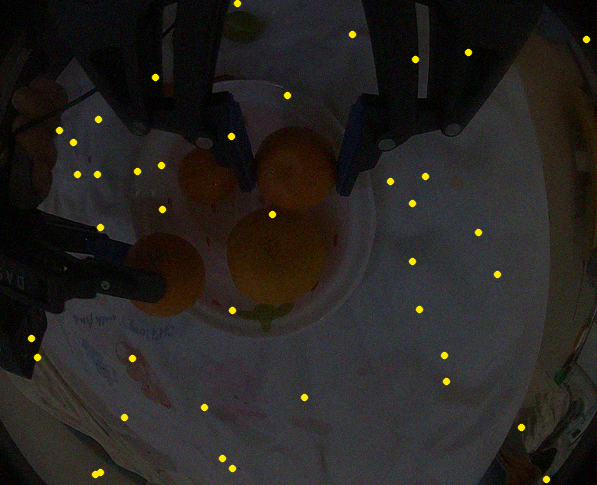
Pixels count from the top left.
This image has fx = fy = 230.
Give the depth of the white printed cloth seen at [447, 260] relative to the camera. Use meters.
0.139
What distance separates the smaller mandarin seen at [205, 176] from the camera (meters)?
0.139
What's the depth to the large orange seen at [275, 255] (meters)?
0.128
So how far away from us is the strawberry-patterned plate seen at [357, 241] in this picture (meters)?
0.143
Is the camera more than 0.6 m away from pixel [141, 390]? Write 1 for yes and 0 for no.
0
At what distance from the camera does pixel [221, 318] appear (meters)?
0.188
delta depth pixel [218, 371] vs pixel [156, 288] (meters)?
0.112
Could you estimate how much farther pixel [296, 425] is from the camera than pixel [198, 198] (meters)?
0.072
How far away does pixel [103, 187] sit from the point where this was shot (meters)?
0.176
